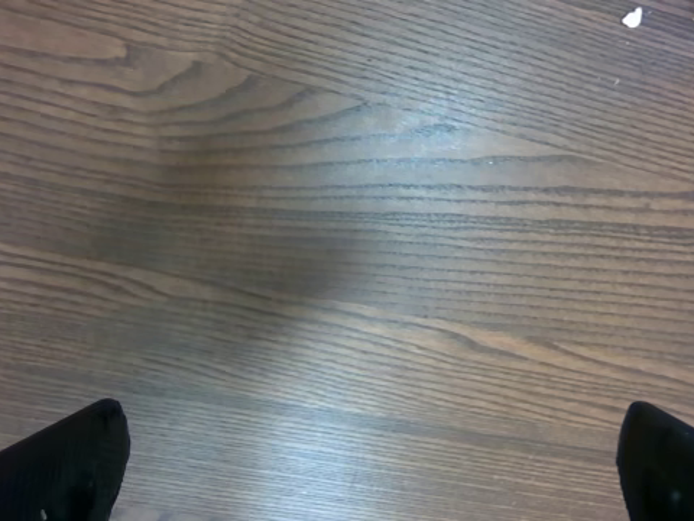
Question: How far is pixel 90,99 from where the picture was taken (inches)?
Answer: About 10.2in.

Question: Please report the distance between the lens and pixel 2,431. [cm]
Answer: Pixel 2,431 sits about 29.4cm away.

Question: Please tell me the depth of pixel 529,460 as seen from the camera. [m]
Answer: It's 0.328m away.

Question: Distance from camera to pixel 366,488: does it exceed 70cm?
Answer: No

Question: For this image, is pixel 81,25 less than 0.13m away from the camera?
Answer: No

